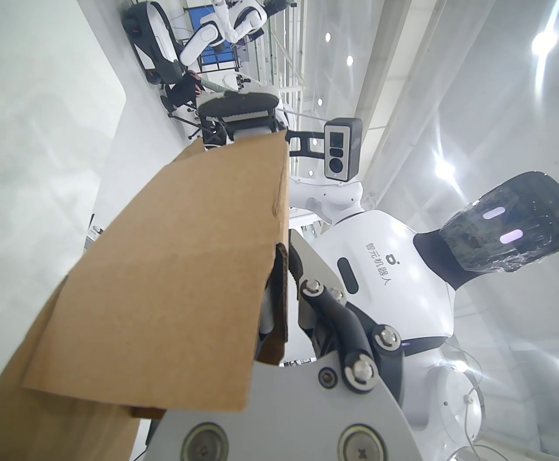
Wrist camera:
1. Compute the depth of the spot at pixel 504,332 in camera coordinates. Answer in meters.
3.102 m
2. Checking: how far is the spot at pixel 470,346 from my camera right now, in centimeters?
377.8 cm
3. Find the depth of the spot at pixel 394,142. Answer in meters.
4.963 m
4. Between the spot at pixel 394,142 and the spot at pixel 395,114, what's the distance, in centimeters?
64.0 cm
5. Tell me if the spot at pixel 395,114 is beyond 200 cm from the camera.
yes
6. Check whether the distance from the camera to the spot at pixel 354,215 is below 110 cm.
yes
